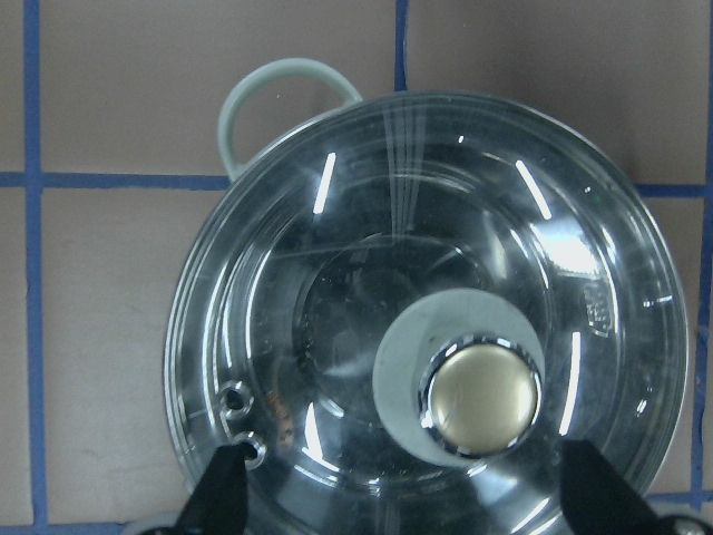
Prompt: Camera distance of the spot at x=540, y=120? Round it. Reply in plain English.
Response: The scene depth at the spot at x=540, y=120 is 23 cm.

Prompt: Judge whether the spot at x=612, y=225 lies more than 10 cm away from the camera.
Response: yes

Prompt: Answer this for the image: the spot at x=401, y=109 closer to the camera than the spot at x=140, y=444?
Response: yes

